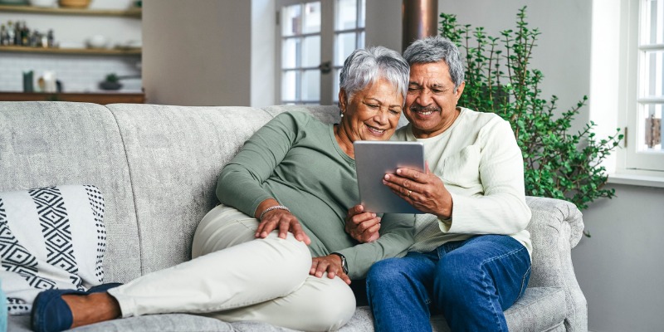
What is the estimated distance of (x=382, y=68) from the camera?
2090 mm

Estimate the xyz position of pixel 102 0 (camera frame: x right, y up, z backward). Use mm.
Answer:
(-2379, 1716, -7121)

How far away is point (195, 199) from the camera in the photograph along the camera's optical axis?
6.81 feet

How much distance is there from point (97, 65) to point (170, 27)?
1.36 metres

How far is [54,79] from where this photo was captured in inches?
258

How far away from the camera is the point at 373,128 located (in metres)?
2.12

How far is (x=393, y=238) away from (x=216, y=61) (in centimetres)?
368

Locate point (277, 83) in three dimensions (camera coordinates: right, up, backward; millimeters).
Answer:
(-403, 612, -5094)

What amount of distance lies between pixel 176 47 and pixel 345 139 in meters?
4.16

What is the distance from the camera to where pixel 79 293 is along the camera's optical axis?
55.6 inches

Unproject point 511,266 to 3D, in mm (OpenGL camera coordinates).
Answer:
(496, -276, -1895)

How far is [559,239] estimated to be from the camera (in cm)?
217

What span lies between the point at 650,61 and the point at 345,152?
1.64 m

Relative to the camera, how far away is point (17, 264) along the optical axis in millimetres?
1594

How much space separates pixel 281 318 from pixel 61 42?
5.85 metres

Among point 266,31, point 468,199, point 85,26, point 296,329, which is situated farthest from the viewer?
point 85,26

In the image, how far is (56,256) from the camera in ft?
5.41

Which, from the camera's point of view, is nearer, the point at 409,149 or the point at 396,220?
the point at 409,149

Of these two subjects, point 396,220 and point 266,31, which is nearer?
point 396,220

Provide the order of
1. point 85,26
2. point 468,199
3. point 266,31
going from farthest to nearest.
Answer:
point 85,26, point 266,31, point 468,199

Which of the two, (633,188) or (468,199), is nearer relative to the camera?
(468,199)

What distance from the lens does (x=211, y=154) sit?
2143 mm

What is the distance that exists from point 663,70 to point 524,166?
73 cm
